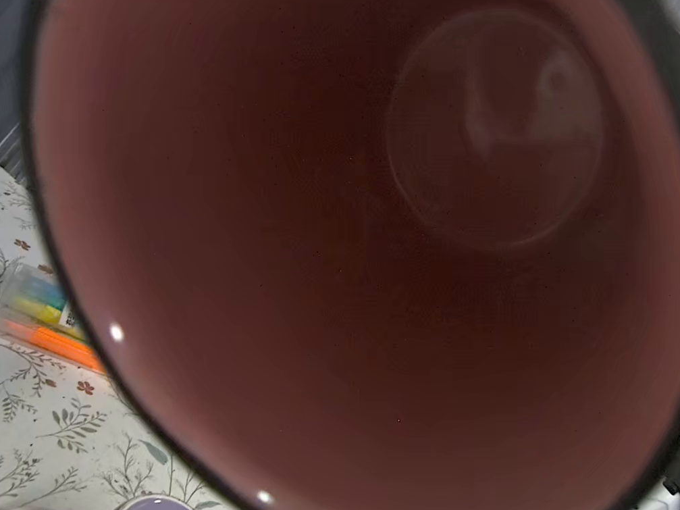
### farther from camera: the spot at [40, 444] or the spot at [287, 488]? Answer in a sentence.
The spot at [40, 444] sits farther back.

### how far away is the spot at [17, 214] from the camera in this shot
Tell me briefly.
Roughly 66.9cm.

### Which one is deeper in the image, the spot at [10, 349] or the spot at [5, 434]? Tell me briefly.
Looks like the spot at [10, 349].

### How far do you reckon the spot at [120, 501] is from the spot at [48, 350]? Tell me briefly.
Somewhere around 16.9cm.

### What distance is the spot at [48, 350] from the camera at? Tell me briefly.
Around 52.0cm.

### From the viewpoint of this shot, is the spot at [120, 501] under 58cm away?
Yes

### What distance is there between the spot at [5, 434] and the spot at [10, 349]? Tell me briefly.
Roughly 9.4cm.

